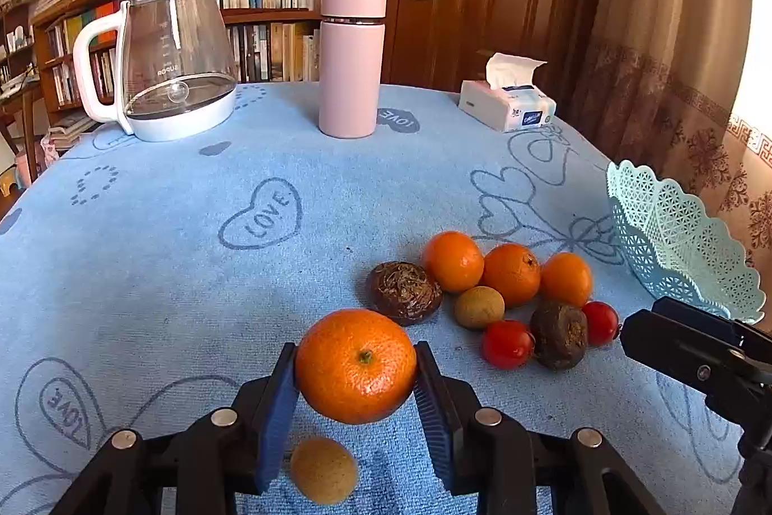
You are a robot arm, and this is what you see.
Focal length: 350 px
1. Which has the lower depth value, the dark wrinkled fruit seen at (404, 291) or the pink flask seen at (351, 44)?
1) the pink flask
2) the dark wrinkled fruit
2)
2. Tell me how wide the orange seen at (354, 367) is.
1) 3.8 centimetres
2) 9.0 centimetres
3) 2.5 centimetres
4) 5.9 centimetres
1)
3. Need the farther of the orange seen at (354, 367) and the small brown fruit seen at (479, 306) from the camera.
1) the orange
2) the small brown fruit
2)
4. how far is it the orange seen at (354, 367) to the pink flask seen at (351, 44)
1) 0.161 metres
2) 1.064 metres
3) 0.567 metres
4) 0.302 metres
4)
